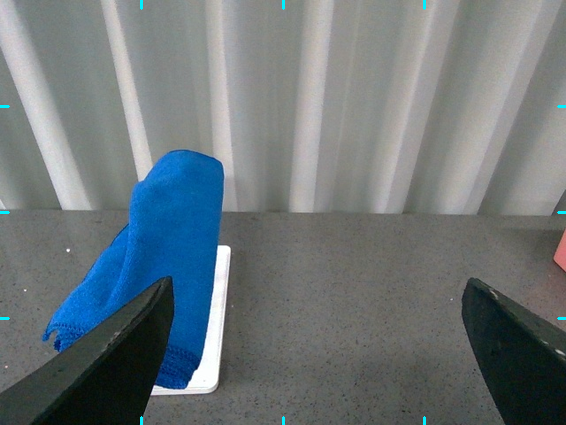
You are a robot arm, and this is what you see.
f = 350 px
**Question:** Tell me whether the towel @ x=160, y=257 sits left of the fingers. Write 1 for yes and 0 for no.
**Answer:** 1

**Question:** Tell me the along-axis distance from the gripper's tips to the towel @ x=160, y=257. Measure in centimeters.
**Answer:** Still 17.4 centimeters.

